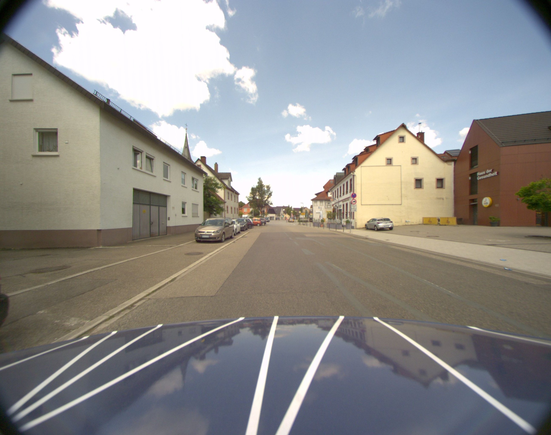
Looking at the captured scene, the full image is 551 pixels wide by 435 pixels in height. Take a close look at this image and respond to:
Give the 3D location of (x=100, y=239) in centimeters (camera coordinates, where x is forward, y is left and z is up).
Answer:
(976, 889, -103)

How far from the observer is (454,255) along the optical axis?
9493 mm

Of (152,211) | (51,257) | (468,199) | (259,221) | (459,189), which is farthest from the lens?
(259,221)

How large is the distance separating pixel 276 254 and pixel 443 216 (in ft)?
89.4

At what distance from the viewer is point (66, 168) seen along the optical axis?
9595mm

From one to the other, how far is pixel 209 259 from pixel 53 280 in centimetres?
427

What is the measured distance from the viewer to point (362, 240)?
670 inches

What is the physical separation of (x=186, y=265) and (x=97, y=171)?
24.2 feet

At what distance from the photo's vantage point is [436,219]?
22881 millimetres

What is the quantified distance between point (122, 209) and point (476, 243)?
22.0m

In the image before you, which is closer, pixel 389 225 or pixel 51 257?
pixel 51 257

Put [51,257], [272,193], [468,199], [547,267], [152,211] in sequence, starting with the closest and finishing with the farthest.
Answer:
1. [547,267]
2. [51,257]
3. [152,211]
4. [468,199]
5. [272,193]

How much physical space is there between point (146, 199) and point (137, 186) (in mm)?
1609

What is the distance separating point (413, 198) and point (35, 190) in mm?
33891

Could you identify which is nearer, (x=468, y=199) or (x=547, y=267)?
(x=547, y=267)

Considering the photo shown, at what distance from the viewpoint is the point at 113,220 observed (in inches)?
415

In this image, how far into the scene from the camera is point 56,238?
31.7 ft

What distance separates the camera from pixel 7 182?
9625mm

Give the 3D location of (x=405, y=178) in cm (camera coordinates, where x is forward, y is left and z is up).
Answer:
(2553, -1707, 547)

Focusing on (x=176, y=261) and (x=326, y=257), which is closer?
(x=176, y=261)

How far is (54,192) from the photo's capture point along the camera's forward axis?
9.64 m

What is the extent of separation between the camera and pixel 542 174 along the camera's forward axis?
1728cm

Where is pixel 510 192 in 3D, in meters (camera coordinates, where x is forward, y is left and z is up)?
(17.93, -21.71, 2.53)
